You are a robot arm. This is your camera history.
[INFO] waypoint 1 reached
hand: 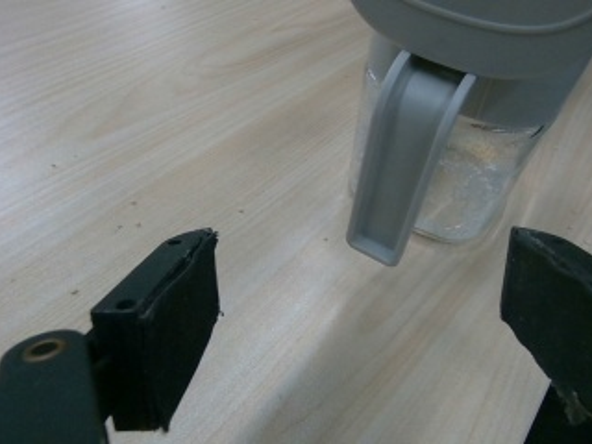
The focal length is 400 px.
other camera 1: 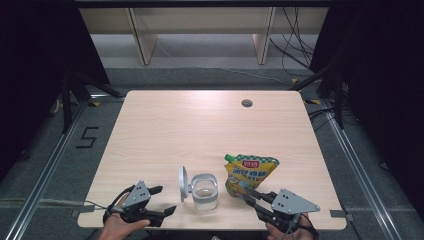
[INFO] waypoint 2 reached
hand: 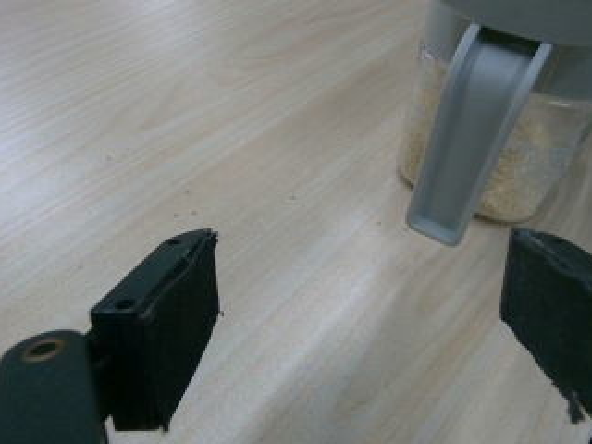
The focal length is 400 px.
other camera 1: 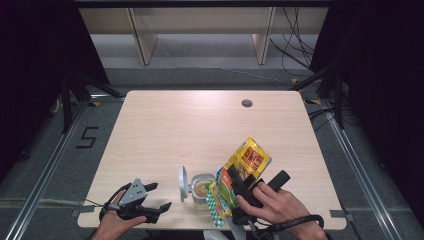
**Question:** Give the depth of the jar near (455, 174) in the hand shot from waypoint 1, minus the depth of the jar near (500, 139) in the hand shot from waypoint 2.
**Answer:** 1.5 inches

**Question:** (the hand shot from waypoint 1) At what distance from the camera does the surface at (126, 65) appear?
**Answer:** 10.7 inches

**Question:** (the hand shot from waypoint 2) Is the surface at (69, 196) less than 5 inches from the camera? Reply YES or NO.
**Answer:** NO

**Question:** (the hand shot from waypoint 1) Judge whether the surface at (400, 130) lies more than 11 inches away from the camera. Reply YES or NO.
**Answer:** NO

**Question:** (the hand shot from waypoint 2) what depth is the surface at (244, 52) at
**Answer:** 11.0 inches

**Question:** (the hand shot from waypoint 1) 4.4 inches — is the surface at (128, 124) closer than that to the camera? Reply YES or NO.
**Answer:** NO

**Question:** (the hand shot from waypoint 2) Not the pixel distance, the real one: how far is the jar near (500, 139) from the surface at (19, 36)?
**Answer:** 13.1 inches

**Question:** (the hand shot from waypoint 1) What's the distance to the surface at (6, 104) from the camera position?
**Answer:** 9.6 inches

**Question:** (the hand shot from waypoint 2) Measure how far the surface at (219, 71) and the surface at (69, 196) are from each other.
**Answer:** 4.8 inches

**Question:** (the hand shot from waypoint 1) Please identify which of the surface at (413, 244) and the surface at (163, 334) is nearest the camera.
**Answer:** the surface at (163, 334)

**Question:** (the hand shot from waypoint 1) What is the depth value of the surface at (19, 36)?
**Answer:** 11.5 inches

